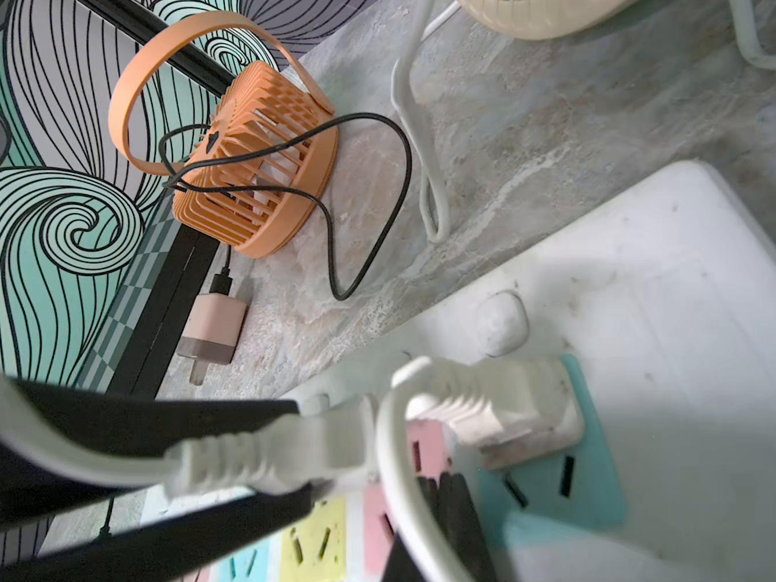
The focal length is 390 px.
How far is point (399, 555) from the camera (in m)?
0.070
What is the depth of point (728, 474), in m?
0.074
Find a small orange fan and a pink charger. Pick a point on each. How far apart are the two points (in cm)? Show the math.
Small orange fan: at (258, 167), depth ≈ 27.7 cm
Pink charger: at (213, 327), depth ≈ 29.2 cm
Gap across the image ≈ 11.5 cm
Depth gap = 29.2 − 27.7 = 1.5 cm
Distance = √(gap across the image² + depth gap²) = √(11.5² + 1.5²) = 11.6 cm
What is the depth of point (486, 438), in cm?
8.9
